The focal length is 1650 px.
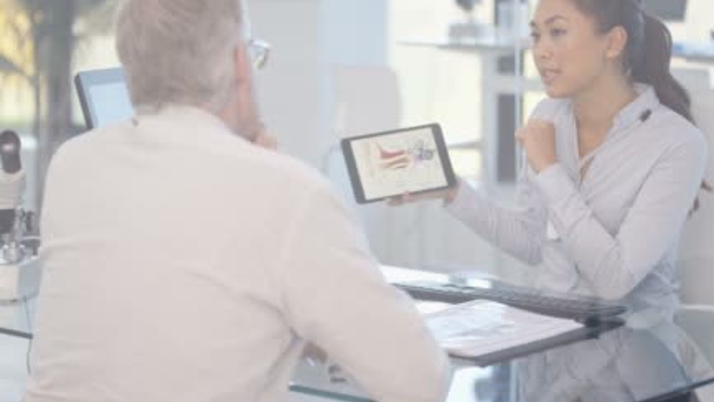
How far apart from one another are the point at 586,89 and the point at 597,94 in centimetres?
2

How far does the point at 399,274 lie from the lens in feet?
10.5

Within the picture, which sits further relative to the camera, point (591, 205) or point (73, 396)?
point (591, 205)

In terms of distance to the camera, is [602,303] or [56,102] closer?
[602,303]

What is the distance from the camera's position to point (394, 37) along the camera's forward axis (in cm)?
574

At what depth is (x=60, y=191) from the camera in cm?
227

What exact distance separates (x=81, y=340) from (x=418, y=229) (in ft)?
12.0

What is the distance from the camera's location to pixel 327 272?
2.09 metres

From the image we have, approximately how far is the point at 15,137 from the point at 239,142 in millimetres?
1081

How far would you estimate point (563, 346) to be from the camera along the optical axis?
2.59 m

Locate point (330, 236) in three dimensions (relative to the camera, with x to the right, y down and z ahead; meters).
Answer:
(-0.03, 0.04, 2.09)

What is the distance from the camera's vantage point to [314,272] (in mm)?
2086

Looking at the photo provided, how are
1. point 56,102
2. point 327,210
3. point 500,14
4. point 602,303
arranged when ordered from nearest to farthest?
point 327,210, point 602,303, point 500,14, point 56,102

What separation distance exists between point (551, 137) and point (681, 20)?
212 cm

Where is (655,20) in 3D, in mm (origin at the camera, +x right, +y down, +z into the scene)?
(588, -355, 3234)

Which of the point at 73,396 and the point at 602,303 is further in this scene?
the point at 602,303

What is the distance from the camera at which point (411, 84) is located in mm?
5727

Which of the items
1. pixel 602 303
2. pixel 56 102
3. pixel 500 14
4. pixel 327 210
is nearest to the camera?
pixel 327 210

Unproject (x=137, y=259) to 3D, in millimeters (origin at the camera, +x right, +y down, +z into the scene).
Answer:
(-285, 76, 2146)

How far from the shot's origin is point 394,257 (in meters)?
5.84

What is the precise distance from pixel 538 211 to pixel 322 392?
3.70ft

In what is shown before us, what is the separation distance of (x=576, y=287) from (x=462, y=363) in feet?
2.39

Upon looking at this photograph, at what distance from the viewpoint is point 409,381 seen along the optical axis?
7.12ft
